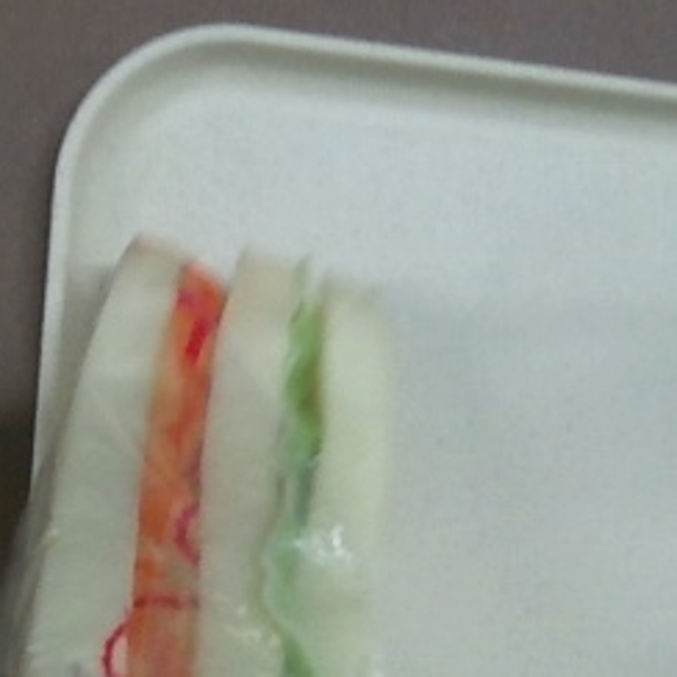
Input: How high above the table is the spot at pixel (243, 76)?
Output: 0.0 centimeters
